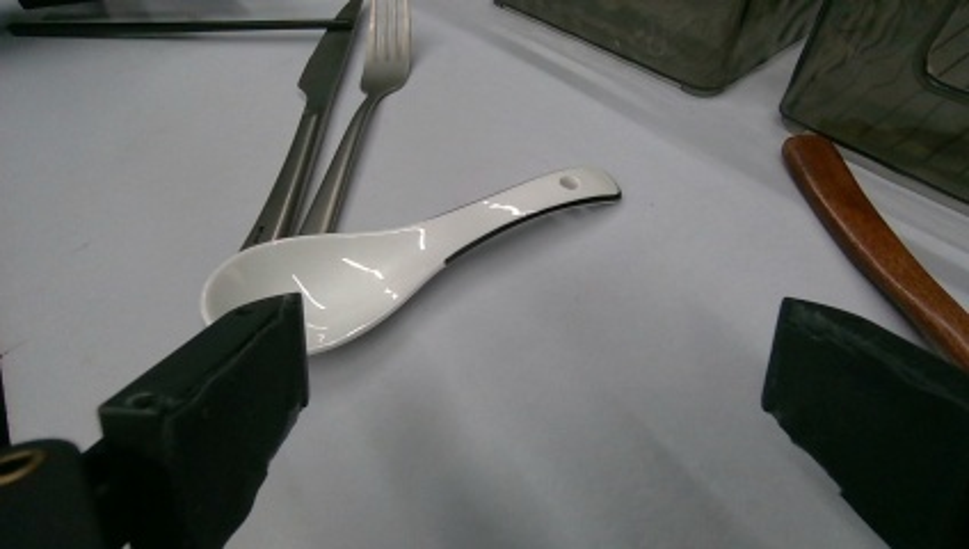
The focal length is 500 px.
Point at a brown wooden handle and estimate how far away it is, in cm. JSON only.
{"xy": [867, 239], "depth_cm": 14.5}
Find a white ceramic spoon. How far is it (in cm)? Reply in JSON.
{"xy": [355, 271], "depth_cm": 14.9}
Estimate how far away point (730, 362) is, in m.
0.131
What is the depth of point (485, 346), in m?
0.142
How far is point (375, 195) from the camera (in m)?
0.188
